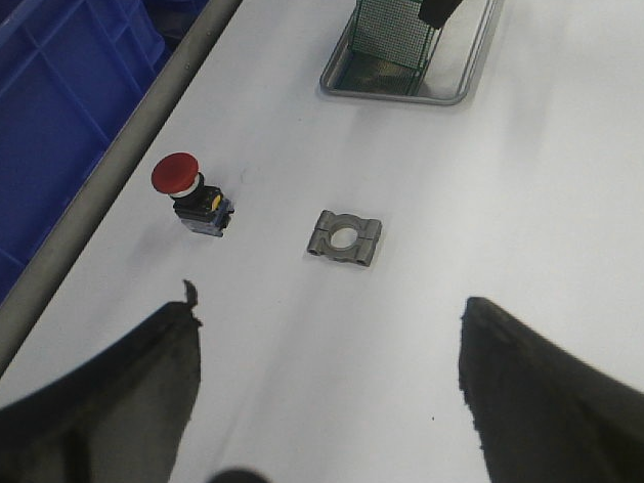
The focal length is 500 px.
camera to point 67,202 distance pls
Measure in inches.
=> 18.4 in
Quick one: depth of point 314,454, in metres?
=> 0.336 m
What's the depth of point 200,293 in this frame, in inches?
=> 16.4 in
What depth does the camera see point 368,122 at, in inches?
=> 18.4 in
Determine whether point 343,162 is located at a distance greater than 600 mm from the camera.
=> no
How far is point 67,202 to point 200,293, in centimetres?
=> 16.4 cm
